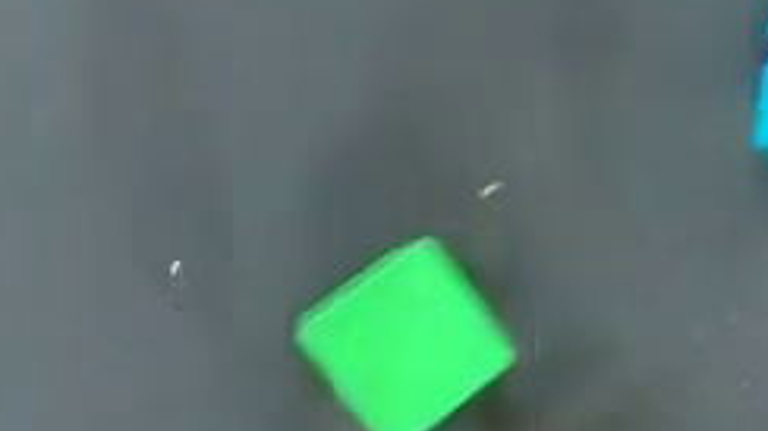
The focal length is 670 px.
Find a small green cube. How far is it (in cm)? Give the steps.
Pixel: (407, 341)
Edges: (335, 395), (477, 291)
Apparent size = sqrt((477 - 335)^2 + (395 - 291)^2) = 176 px
Actual size: about 3.3 cm
Distance = focal length * actual size / apparent size = 670 * 3.3 / 176 = 12.6 cm
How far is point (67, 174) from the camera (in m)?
0.13
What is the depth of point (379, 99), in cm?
15.3
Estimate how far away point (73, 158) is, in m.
0.13
